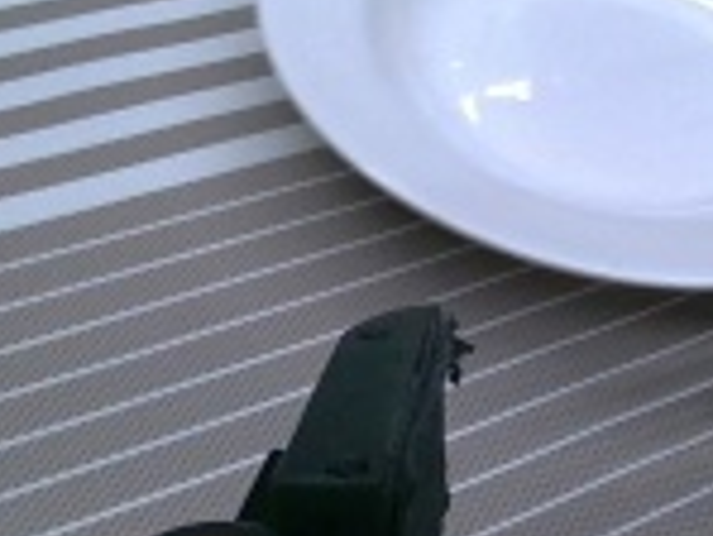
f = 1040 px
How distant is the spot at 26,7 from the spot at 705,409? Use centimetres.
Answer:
23.8 centimetres.
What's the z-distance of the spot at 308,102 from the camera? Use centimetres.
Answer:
26.6 centimetres.
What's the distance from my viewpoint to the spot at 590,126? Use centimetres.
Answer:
30.4 centimetres.
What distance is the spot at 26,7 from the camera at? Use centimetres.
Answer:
34.5 centimetres.
